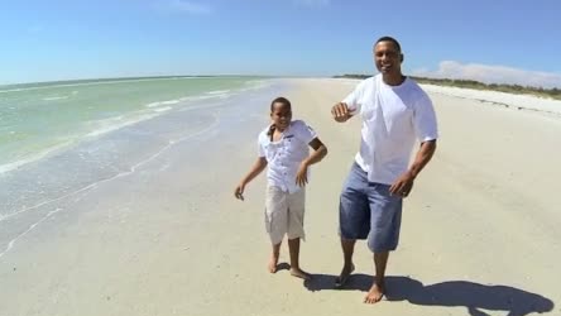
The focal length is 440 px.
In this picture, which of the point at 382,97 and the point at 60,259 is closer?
the point at 382,97

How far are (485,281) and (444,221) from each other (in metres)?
1.41

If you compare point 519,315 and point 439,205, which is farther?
point 439,205

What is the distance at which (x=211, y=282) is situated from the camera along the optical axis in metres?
3.99

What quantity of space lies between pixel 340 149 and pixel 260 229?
4.76m

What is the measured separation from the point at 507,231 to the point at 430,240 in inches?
37.1

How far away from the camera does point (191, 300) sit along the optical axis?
12.2ft

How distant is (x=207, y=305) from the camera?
362cm

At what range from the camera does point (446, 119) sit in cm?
1388

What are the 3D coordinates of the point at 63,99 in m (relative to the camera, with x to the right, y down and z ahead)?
(-15.12, -4.11, 32.75)

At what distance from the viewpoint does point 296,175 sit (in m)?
3.83

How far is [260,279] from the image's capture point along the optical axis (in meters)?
4.01

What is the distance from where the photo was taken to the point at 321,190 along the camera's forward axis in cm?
664

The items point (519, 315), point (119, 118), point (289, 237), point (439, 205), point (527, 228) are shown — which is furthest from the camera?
point (119, 118)

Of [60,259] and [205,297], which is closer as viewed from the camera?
[205,297]

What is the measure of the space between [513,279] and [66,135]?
1251 cm

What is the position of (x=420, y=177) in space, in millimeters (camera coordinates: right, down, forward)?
(2309, 324, 7141)

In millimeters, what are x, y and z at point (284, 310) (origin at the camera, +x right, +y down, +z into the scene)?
(39, 1209, 3509)

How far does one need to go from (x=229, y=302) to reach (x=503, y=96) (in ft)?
92.6

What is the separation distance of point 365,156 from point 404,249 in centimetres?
159

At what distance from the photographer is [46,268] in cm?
446

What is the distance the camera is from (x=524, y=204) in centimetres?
563

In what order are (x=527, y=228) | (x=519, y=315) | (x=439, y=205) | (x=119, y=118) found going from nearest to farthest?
1. (x=519, y=315)
2. (x=527, y=228)
3. (x=439, y=205)
4. (x=119, y=118)
